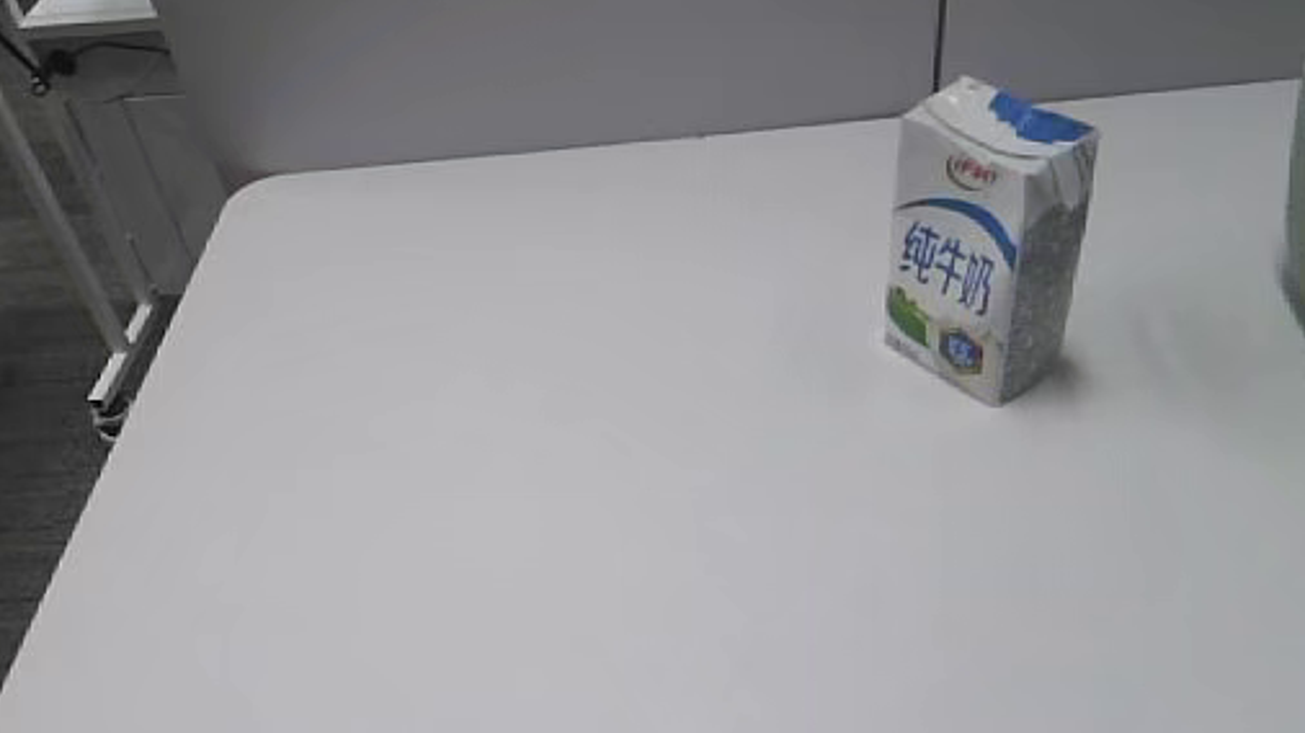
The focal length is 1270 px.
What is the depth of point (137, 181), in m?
1.390
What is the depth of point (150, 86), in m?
1.253
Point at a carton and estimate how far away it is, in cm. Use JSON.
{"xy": [991, 166], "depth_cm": 42.4}
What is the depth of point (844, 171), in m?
0.615
